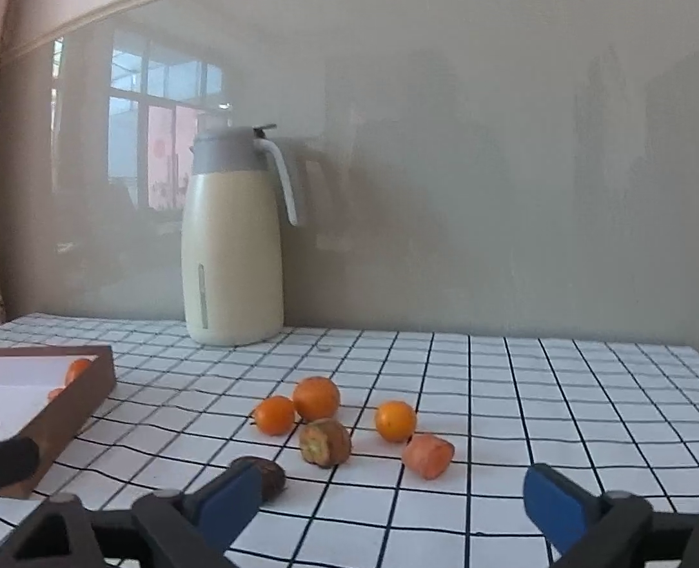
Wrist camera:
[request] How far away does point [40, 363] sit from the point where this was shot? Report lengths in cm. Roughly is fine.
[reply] About 46 centimeters
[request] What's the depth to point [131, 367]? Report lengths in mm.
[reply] About 530 millimeters
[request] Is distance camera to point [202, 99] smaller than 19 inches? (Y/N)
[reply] N
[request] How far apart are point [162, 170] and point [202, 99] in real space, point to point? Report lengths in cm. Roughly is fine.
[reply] About 13 centimeters
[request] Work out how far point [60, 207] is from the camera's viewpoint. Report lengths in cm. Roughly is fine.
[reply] About 78 centimeters
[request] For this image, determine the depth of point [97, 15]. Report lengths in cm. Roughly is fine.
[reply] About 71 centimeters
